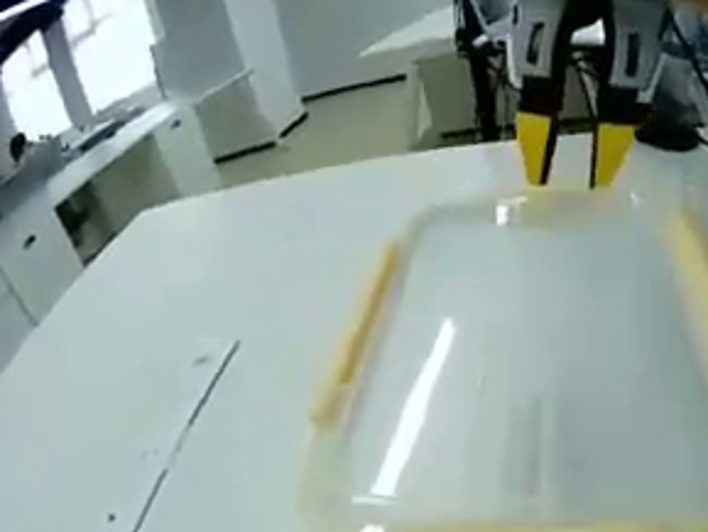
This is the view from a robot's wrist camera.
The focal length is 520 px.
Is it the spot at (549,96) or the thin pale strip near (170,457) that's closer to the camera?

The closer one is the spot at (549,96).

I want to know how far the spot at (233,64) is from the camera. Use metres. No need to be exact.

It's about 3.93 metres away.

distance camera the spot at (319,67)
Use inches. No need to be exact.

I'd say 198 inches.

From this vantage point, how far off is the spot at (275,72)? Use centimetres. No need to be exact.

Roughly 429 centimetres.

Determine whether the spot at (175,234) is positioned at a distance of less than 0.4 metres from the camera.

No

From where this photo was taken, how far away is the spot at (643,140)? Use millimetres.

Maybe 641 millimetres.

